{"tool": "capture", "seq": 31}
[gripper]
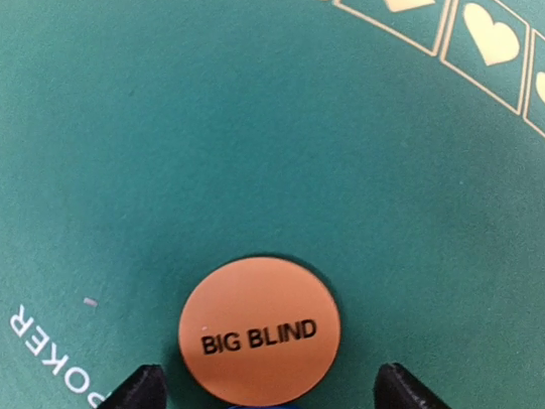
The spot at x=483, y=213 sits 4.3 inches from the camera.
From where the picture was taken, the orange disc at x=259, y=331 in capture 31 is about 3.9 inches away.
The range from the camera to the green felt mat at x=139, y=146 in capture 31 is 3.9 inches.
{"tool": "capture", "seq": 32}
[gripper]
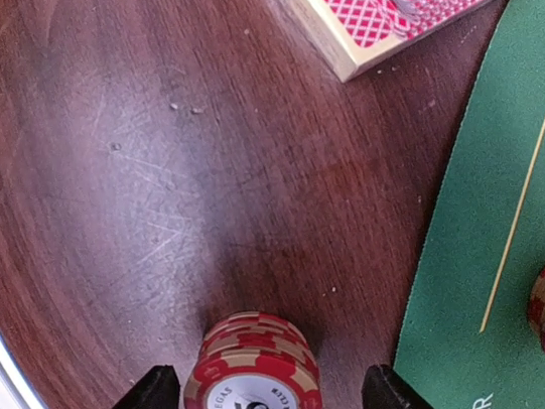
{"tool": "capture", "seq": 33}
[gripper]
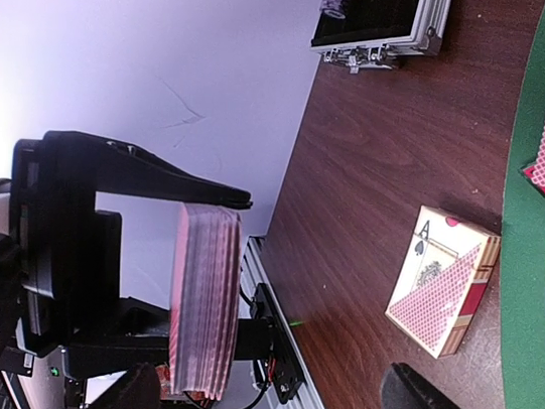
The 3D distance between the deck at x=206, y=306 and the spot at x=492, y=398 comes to 7.8 inches.
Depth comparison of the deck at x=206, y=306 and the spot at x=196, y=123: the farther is the spot at x=196, y=123.
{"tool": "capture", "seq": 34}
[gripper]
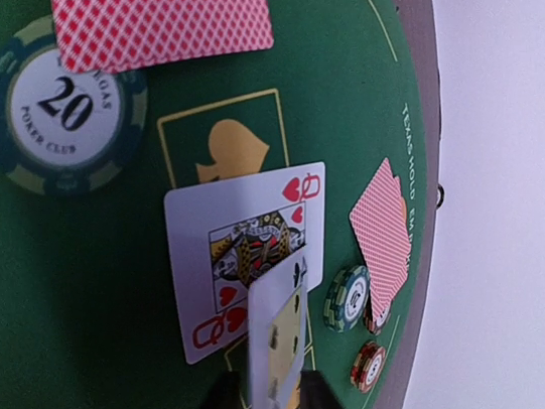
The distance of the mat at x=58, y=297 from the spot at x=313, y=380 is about 2.8 inches.
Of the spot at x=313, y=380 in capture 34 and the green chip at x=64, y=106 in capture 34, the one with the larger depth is the spot at x=313, y=380 in capture 34.
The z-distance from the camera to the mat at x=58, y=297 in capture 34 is 2.9 inches.
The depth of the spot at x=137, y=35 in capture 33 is 17.2 inches.
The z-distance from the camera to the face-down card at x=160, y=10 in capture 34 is 2.9 inches.
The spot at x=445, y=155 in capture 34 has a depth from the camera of 15.6 inches.
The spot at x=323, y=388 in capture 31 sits 4.0 inches from the camera.
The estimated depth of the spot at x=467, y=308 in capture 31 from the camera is 4.2 inches.
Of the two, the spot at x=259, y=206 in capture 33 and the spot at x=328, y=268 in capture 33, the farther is the spot at x=259, y=206 in capture 33.
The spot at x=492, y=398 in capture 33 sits 6.5 inches from the camera.
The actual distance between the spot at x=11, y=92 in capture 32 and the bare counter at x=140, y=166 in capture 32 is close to 2.7 inches.
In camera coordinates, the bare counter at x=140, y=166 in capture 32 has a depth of 4.2 inches.
